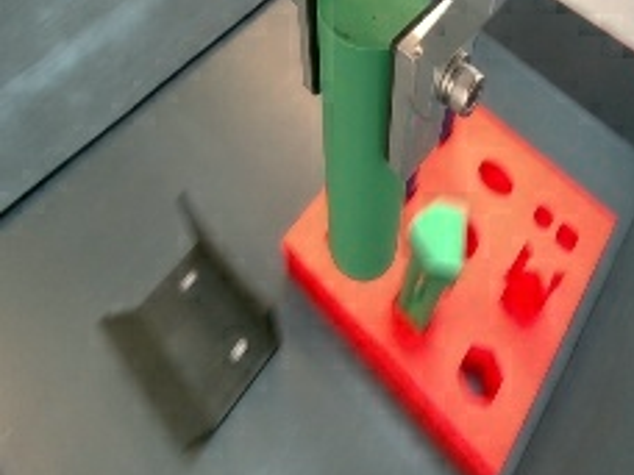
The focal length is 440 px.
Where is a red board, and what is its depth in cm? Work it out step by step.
Position in the image: (474, 379)
Opposite edges: (374, 367), (577, 186)
Size in the image = √((577 − 374)² + (367 − 186)²) = 272 px
Real size ≈ 24.6 cm
Depth = focal length × real size ÷ size in the image = 440 × 24.6 ÷ 272 = 39.8 cm
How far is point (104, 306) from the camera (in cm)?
42.4
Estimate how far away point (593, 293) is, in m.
0.44
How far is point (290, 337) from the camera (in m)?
0.42
